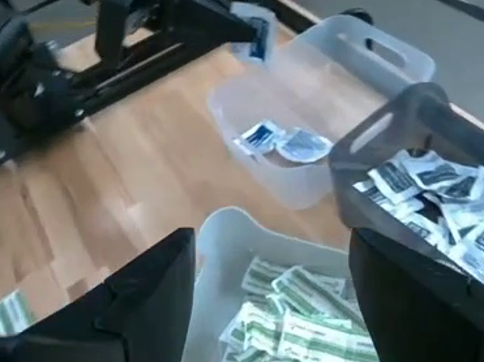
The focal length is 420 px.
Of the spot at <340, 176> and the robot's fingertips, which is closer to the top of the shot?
the spot at <340, 176>
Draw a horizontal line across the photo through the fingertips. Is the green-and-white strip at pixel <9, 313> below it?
yes
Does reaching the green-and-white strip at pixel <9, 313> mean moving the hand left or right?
left
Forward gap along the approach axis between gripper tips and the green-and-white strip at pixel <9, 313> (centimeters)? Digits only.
24.1
